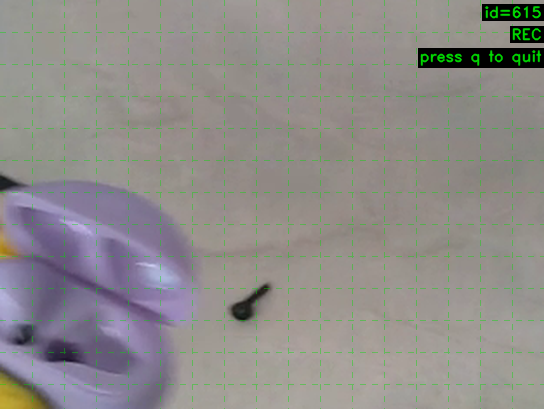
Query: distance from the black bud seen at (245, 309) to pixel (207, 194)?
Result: 11.2 cm.
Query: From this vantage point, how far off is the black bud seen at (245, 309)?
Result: 46.4 cm.
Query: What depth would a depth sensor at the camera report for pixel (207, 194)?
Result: 53.6 cm.
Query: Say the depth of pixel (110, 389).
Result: 12.8 cm.
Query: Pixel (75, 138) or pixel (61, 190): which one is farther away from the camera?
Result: Pixel (75, 138).
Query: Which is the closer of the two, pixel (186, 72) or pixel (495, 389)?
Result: Pixel (495, 389).
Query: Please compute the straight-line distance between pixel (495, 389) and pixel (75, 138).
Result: 40.8 cm.
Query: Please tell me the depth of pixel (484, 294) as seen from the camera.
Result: 43.1 cm.
